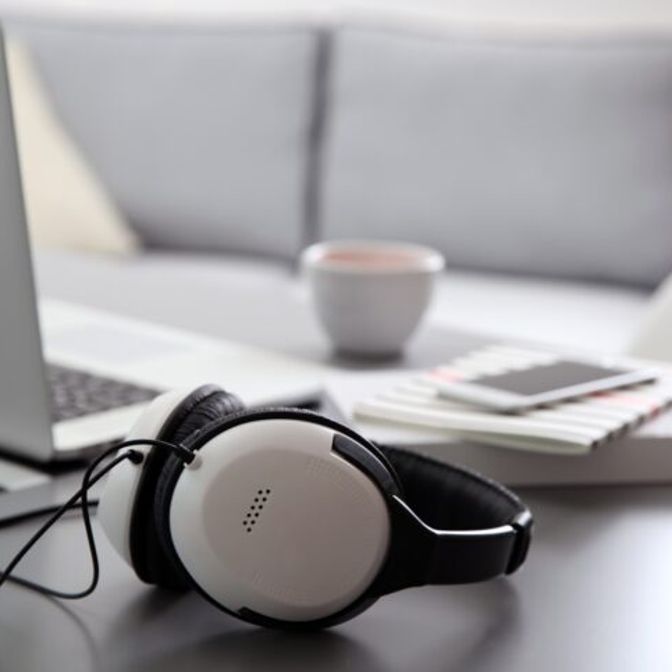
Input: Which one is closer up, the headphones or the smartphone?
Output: headphones
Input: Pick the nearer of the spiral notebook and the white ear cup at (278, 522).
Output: white ear cup
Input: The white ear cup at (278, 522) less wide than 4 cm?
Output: No
